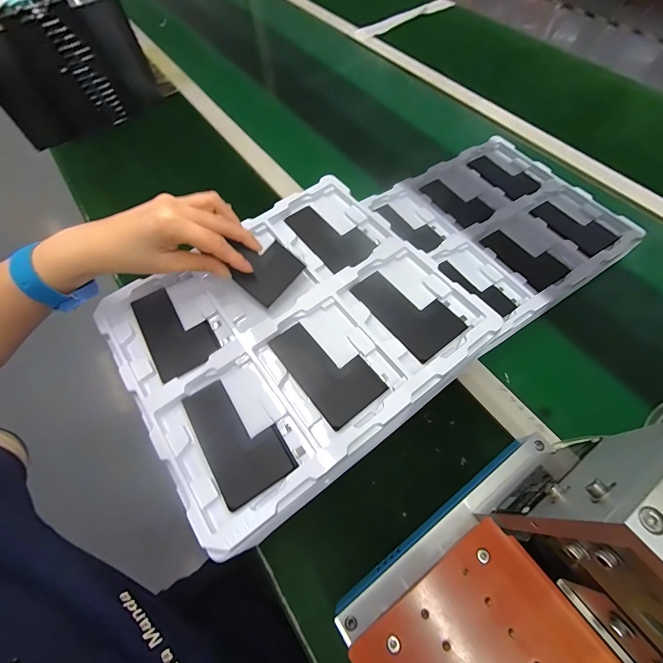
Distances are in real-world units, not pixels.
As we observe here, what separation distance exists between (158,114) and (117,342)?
0.681 m

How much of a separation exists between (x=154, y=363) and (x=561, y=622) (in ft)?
1.241

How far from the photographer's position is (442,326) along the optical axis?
12.71 inches

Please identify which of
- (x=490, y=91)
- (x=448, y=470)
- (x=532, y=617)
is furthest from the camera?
(x=490, y=91)

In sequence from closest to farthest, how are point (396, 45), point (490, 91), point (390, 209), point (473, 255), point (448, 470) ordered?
point (448, 470) → point (473, 255) → point (390, 209) → point (490, 91) → point (396, 45)

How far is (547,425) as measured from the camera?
38.3cm

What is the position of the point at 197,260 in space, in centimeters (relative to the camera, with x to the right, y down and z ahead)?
(-12.4, -6.5, 30.6)

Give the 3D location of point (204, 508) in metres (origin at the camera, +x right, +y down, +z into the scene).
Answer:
(-0.099, 0.139, 0.258)

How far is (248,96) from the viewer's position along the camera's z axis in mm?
1159

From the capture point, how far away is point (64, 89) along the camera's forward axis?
633mm

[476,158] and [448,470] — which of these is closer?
[448,470]

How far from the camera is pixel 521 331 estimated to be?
0.442 m

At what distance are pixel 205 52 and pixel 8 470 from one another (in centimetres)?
125.3

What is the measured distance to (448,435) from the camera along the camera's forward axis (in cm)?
38.6

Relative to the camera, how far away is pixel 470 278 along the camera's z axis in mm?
443

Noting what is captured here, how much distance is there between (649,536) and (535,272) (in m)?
0.377

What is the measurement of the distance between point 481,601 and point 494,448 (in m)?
0.171

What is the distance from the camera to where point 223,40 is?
48.30 inches

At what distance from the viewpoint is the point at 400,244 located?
366mm

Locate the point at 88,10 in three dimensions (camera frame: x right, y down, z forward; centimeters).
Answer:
(-42.5, -56.0, 57.7)

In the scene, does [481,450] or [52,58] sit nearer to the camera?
[481,450]

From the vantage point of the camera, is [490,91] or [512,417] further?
[490,91]

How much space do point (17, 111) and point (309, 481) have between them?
2.824ft
